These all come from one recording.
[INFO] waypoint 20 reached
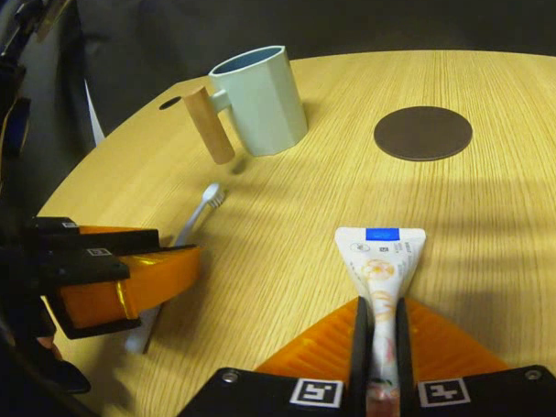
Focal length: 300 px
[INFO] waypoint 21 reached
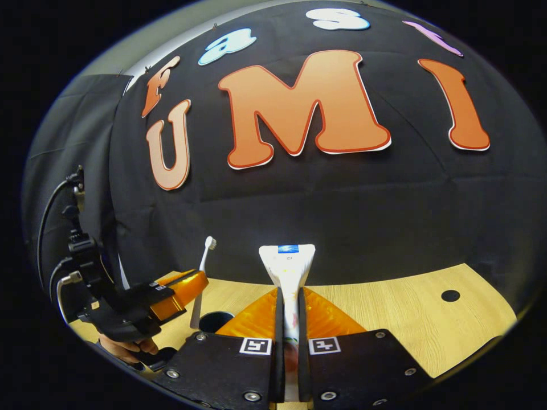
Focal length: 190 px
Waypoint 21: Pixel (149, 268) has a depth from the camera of 0.709 meters.
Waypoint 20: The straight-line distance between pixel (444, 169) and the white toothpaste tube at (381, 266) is 0.105 meters.
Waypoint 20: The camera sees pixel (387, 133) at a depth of 0.234 meters.
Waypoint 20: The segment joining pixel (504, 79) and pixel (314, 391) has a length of 0.374 meters.
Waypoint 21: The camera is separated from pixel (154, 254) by 0.688 meters.
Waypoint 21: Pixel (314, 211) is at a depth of 0.373 meters.
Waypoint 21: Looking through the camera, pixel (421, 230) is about 0.289 meters away.
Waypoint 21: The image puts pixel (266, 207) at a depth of 0.415 meters.
